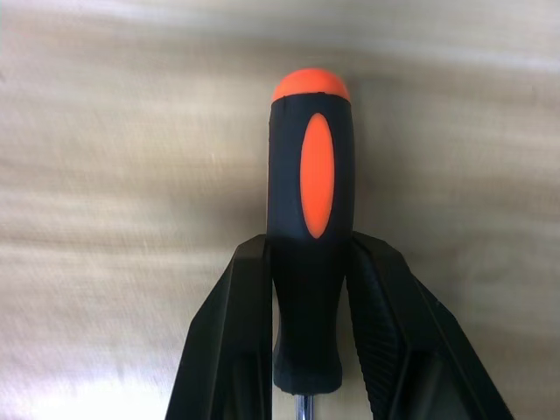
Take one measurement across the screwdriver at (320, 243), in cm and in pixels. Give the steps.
Physical size ≈ 2.0 cm
Endpoints: (269, 243), (349, 244)
Size in the image = √((349 − 269)² + (244 − 243)²) = 80 px
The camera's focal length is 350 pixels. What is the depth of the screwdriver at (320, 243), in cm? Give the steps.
Depth = focal length × physical size ÷ size in the image = 350 × 2.0 ÷ 80 = 8.8 cm
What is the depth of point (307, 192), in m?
0.084
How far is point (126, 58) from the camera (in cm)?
11.0
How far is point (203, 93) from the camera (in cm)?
11.1
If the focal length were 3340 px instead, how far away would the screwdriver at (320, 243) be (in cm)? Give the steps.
Depth = focal length × physical size ÷ size in the image = 3340 × 2.0 ÷ 80 = 83.5 cm
